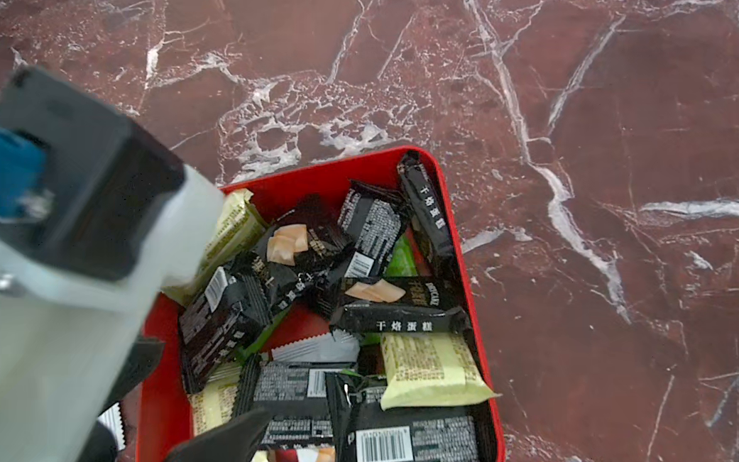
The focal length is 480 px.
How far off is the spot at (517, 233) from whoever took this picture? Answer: 32.0 centimetres
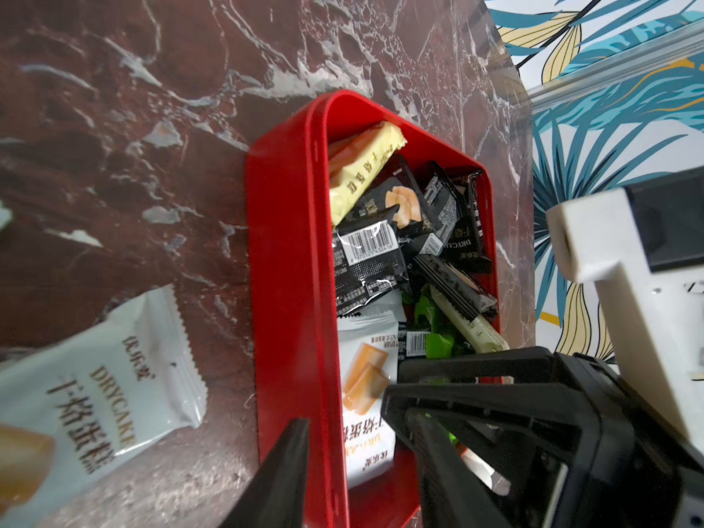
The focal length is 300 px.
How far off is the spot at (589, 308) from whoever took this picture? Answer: 54.4 centimetres
